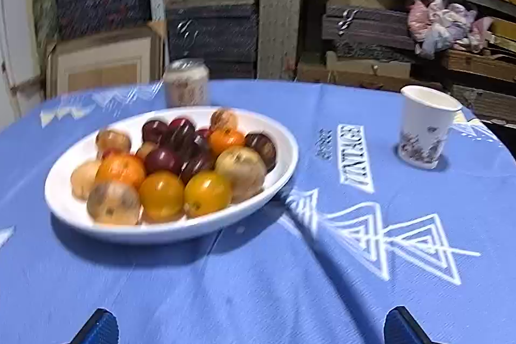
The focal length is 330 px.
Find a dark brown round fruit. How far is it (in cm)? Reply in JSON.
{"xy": [260, 142], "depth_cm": 31.3}
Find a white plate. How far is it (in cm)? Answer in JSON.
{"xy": [83, 150], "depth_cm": 35.3}
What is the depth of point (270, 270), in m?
0.239
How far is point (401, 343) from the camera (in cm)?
9.4
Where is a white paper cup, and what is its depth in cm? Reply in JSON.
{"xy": [428, 111], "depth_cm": 30.7}
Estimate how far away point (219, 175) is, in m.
0.264
